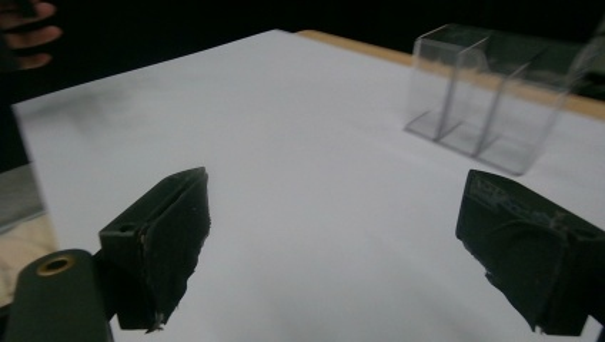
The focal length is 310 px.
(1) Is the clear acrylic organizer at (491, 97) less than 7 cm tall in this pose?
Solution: no
